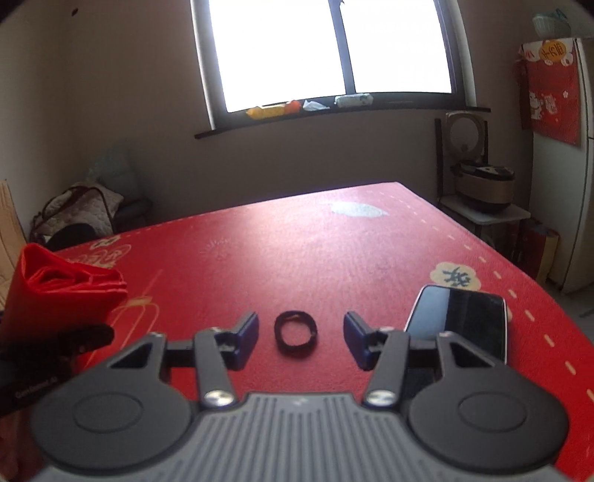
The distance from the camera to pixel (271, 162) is 127.4cm.
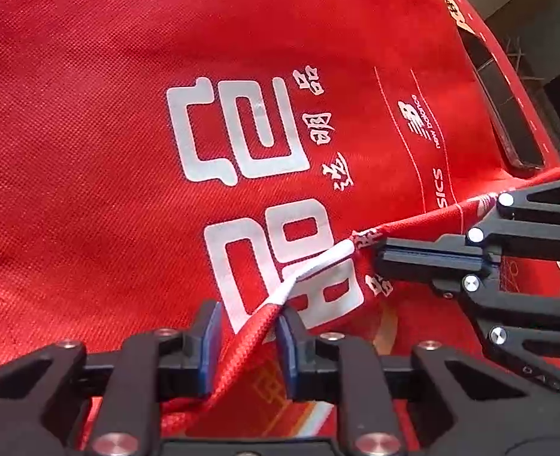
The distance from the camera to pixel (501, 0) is 166.7cm.
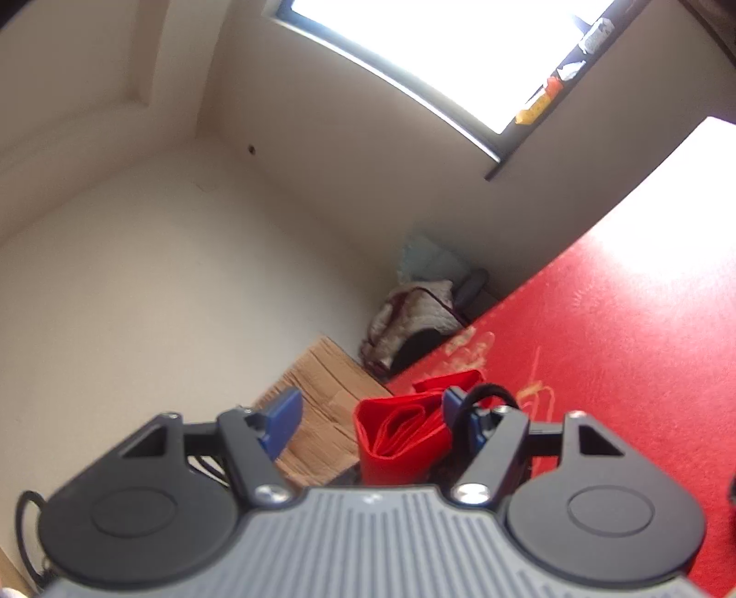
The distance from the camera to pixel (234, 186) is 169.2cm.
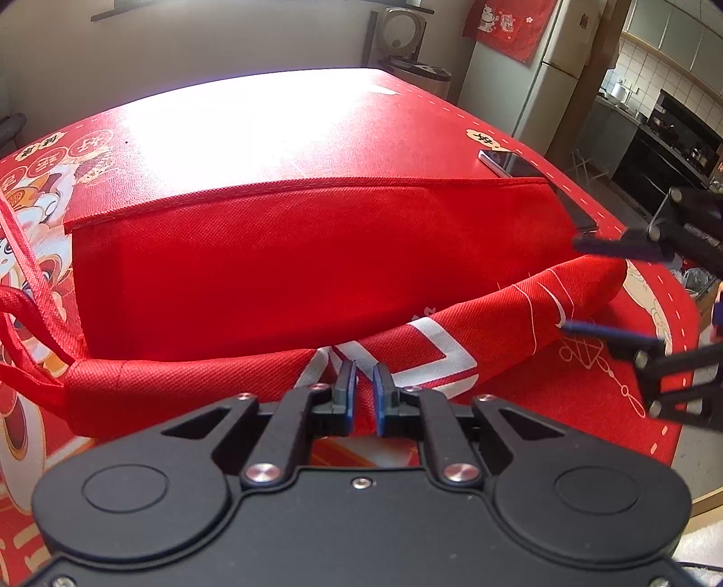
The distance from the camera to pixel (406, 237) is 20.2cm.
